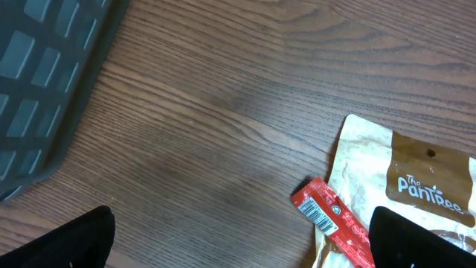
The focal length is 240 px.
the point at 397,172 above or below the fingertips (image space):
above
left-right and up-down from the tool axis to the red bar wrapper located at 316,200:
67 millimeters right and 69 millimeters down
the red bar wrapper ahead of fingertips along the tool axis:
90 millimeters
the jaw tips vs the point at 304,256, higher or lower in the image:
higher
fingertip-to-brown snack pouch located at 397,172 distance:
175 millimeters
